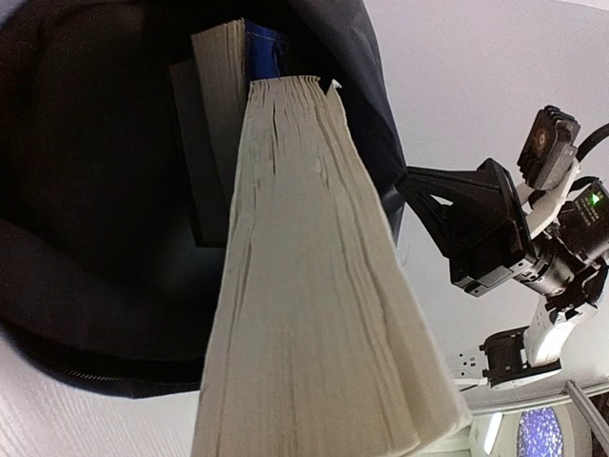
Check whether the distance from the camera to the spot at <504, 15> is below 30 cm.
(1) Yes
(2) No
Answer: (2) No
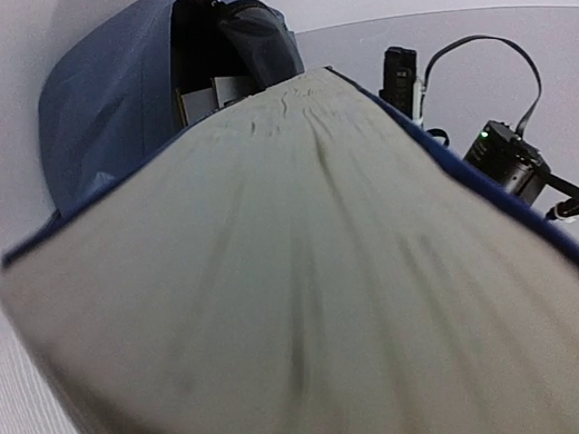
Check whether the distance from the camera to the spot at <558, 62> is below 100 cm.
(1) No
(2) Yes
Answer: (2) Yes
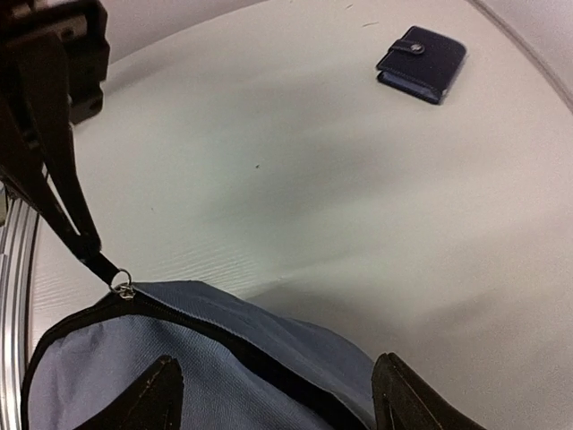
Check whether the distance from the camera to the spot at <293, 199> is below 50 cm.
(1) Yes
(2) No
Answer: (1) Yes
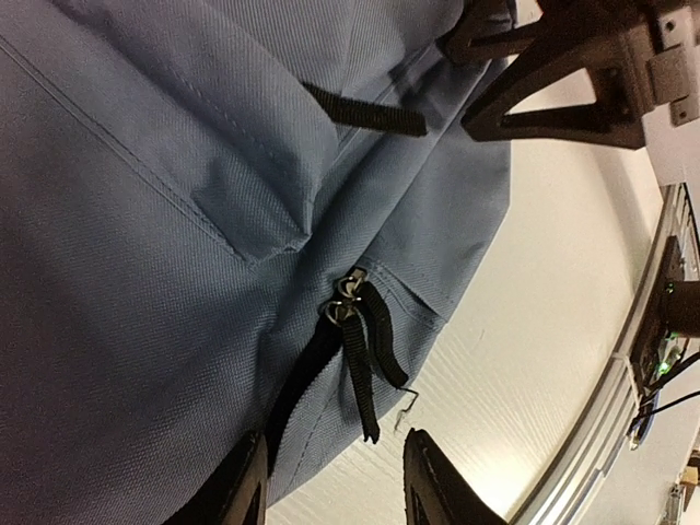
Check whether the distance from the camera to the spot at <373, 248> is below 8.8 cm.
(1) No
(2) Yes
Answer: (1) No
